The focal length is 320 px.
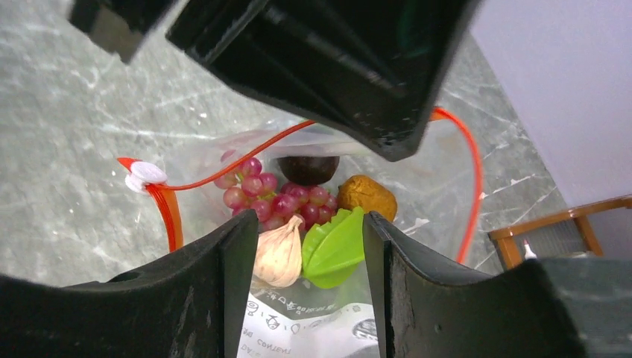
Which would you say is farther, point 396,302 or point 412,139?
point 412,139

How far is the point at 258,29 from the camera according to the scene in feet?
0.237

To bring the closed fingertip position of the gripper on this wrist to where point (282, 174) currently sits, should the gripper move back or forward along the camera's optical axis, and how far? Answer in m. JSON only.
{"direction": "forward", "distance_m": 0.186}

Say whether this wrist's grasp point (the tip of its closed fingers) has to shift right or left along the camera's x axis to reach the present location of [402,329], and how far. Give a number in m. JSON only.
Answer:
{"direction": "right", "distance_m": 0.026}

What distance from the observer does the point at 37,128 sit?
28.2cm

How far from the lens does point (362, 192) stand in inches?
13.03

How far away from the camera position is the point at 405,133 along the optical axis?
10.7 centimetres

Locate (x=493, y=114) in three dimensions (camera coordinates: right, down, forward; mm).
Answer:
(276, -101, 518)

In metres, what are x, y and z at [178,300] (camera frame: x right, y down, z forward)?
(-0.031, 0.027, 0.070)

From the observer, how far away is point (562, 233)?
1.496 ft

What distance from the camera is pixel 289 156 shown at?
12.08 inches

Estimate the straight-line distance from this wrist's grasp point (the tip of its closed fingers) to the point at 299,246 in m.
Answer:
0.110

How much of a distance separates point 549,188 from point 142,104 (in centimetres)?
57.7

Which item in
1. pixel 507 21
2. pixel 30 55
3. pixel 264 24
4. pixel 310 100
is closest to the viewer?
pixel 264 24

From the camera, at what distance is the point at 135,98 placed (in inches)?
12.64

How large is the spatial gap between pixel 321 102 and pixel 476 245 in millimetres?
391

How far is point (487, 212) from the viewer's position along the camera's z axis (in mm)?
441

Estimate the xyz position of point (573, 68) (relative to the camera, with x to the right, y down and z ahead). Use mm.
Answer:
(361, -157, 458)

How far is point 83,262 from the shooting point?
261 mm

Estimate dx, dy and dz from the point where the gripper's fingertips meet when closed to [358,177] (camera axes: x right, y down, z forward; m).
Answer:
(0.045, -0.019, 0.193)

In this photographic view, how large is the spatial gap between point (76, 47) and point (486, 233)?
516mm

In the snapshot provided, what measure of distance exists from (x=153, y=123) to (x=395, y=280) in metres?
0.310

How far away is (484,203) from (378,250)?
395 millimetres

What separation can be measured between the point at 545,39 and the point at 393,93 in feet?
1.749

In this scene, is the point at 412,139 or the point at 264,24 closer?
the point at 264,24

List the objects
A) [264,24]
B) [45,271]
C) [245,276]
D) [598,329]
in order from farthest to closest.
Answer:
[45,271], [245,276], [264,24], [598,329]

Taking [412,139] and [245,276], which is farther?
[245,276]
